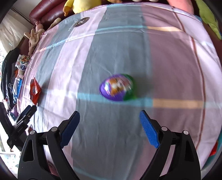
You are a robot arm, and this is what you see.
Comparing the point at (144,142) with the point at (39,59), the nearer to the camera is the point at (144,142).
In the real scene, the cloth at (173,69) and the point at (163,76) are separated by 3.3 cm, point to point.
The vector from the point at (106,70) to the point at (153,101) has a length of 11.2 cm.
The vector from the point at (84,67) to the point at (39,59) has a length of 32.9 cm.
Of the cloth at (173,69) and the point at (84,67), the one nearer the lens is the cloth at (173,69).
The front-to-back separation from the point at (109,118) back to the point at (106,70) is 2.5 cm.
